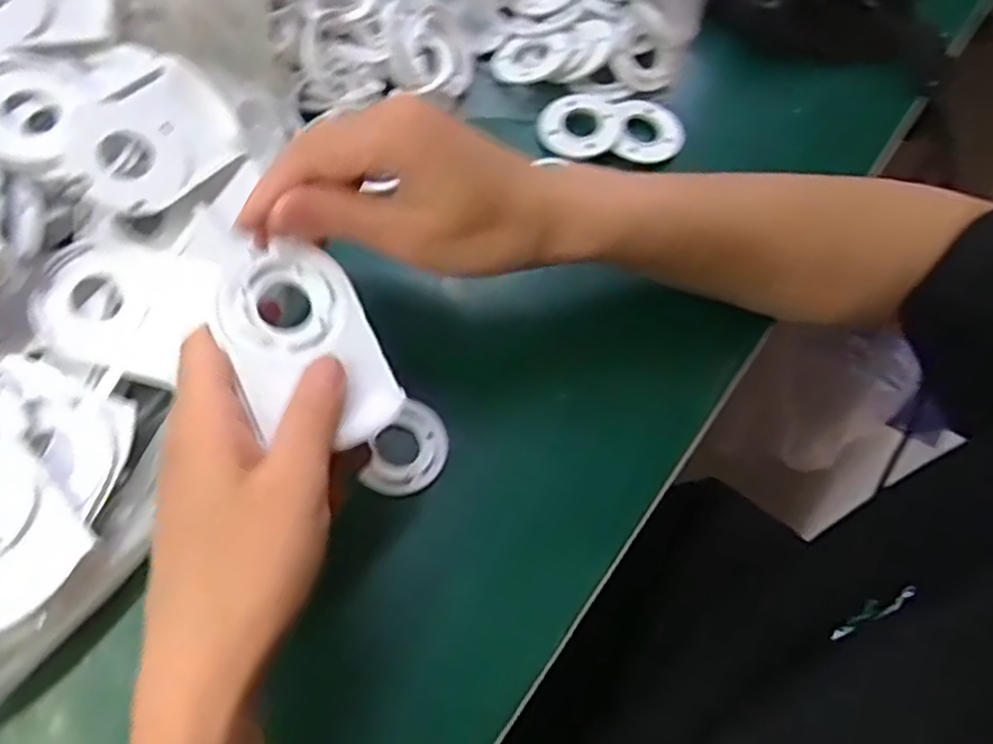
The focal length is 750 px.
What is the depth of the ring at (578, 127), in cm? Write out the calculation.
Edge pixels: (535, 126), (620, 126)
Actual size ≈ 4.9 cm
Apparent size = 620 - 535 = 85 px
Distance = focal length · actual size / apparent size = 750 · 4.9 / 85 = 43.2 cm
